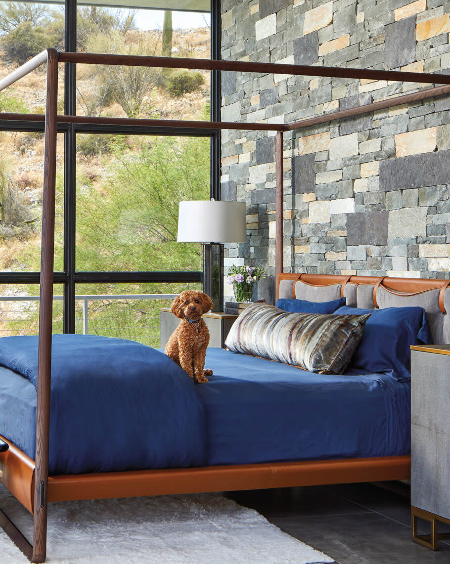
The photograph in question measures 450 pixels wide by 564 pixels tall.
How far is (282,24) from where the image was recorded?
641 cm

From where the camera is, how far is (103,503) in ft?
14.9

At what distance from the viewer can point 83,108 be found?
274 inches

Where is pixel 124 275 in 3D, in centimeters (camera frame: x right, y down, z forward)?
(-72, -5, 705)

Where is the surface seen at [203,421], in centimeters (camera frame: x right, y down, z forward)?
(-9, 58, 410)

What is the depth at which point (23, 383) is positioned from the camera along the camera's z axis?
427 centimetres

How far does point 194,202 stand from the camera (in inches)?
256

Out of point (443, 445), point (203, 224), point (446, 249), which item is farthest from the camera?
point (203, 224)

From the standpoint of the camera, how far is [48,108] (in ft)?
12.0

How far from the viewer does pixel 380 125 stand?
17.5 feet

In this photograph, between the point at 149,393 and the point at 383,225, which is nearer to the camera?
the point at 149,393

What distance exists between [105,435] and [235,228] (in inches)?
113

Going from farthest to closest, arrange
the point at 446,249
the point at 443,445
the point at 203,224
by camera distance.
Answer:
the point at 203,224, the point at 446,249, the point at 443,445

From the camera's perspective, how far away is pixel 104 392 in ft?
12.8

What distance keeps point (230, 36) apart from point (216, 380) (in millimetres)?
3623

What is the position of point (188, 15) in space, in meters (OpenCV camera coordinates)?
(-0.27, -1.99, 7.20)

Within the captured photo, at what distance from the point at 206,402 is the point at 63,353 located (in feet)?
2.25

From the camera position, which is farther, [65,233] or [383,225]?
[65,233]

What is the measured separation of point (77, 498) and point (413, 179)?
7.90 ft

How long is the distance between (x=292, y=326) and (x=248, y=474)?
101cm

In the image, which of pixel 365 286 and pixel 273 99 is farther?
pixel 273 99

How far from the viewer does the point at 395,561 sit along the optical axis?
383 centimetres

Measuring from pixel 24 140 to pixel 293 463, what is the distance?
3504 mm
